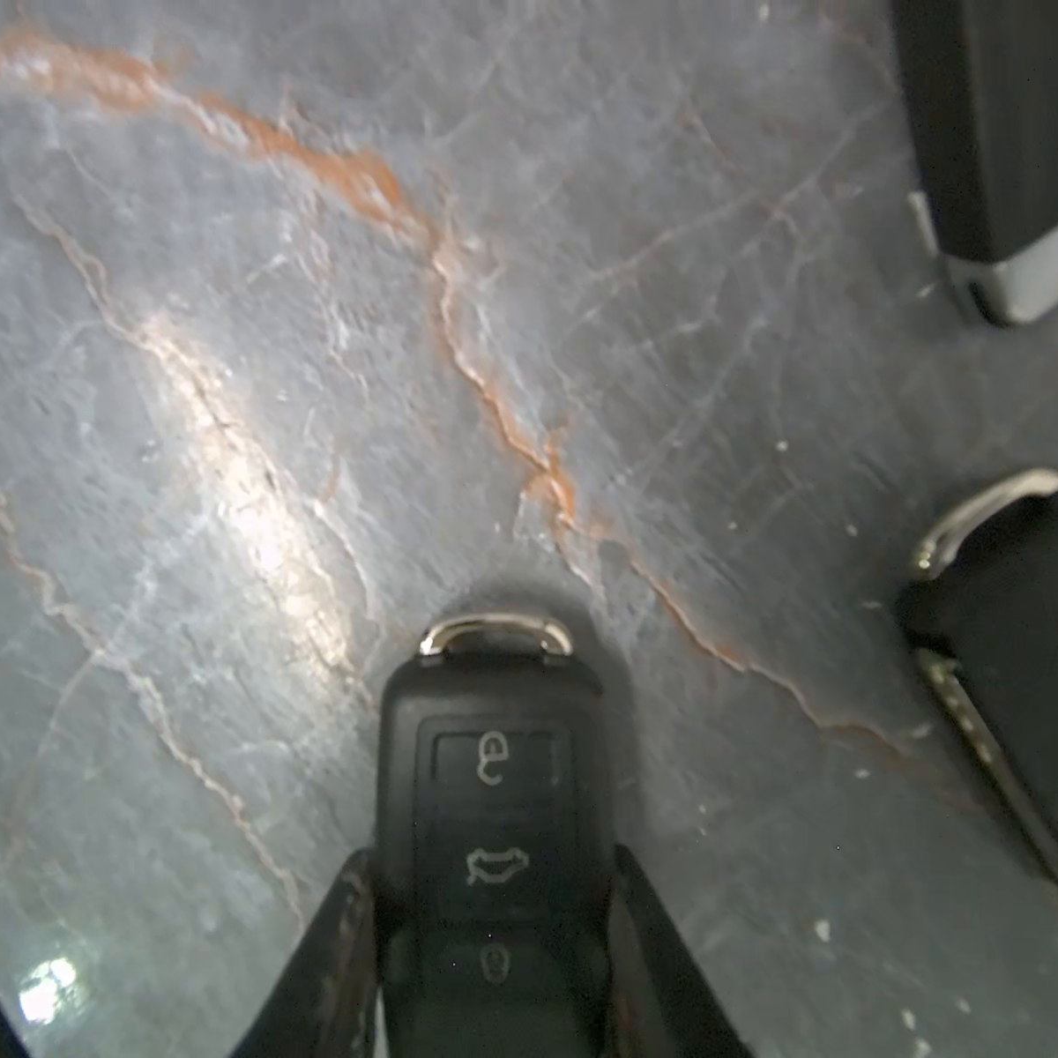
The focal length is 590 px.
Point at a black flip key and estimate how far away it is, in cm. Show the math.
Location: (496, 846)
Endpoints: (377, 835), (613, 835)
Span in the image = 613 - 377 = 236 px
True span ≈ 3.2 cm
Distance from the camera = focal length · true span / span in the image = 590 · 3.2 / 236 = 8.0 cm
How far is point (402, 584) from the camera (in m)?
0.093
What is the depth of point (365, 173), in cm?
8.7
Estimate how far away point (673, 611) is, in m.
0.094
